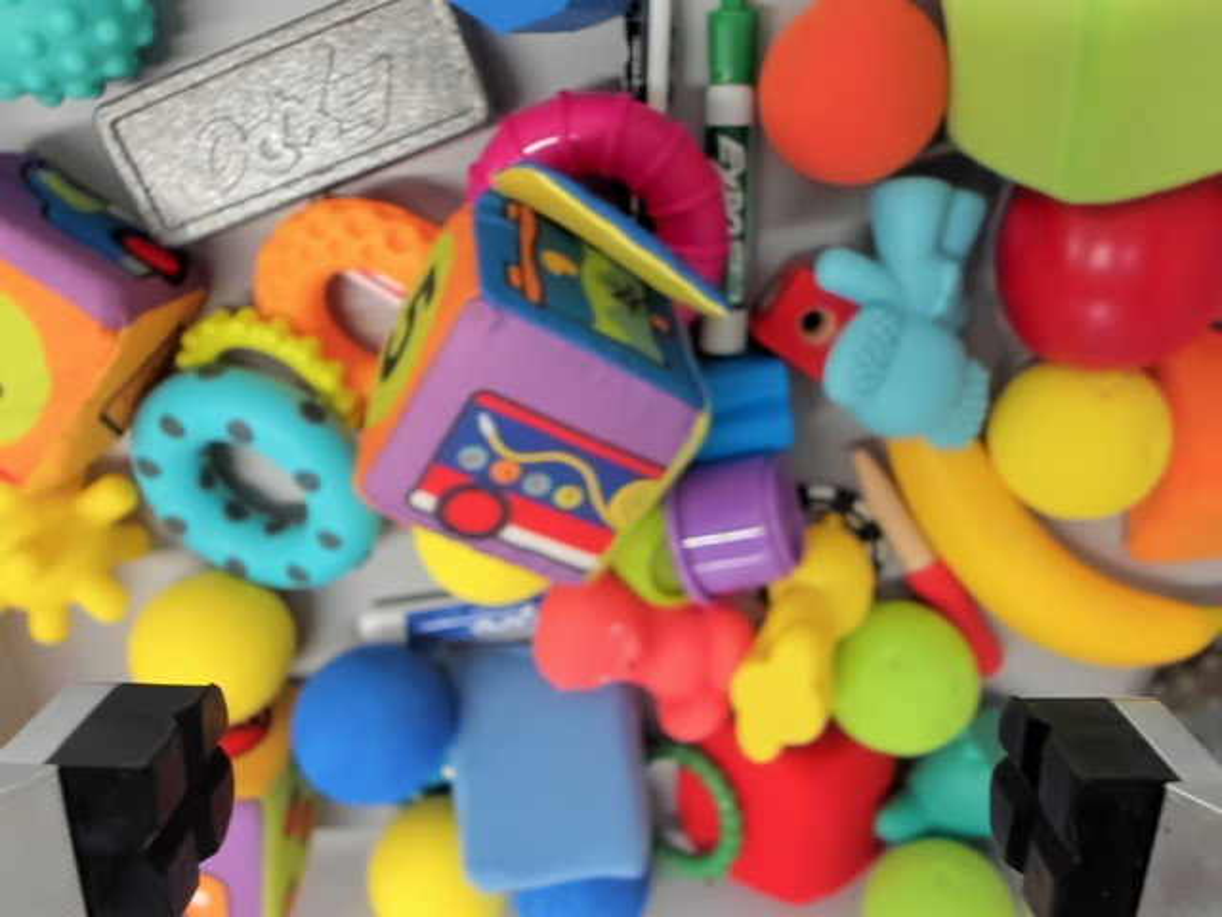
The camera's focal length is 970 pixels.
- After rotating the picture a whole turn, is the blue foam block at [548, 763] on the left or right of the green ball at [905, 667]?
A) right
B) left
- B
- Shove the blue foam block at [548, 763] toward the green ball: does it go right or left in this picture?
A) left
B) right
- B
